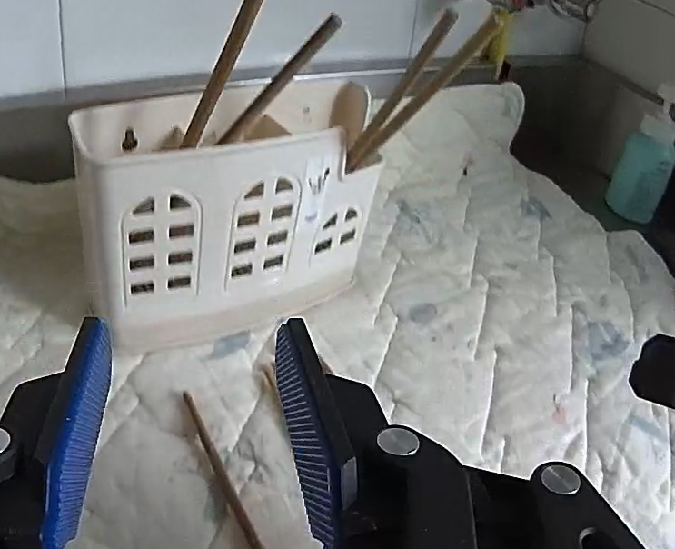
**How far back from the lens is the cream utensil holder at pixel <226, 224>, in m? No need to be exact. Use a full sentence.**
From the lens, the cream utensil holder at pixel <226, 224> is about 0.31m away.

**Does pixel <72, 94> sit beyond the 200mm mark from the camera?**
yes

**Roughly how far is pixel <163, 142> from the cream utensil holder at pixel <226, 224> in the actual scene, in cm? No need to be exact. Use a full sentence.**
The straight-line distance between pixel <163, 142> and the cream utensil holder at pixel <226, 224> is 7cm.

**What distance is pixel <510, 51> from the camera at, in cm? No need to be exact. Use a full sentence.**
From where the picture was taken, pixel <510, 51> is about 60cm away.

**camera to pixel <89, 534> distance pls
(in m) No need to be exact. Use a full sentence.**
Pixel <89, 534> sits 0.24m from the camera.

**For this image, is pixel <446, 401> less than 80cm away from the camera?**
yes

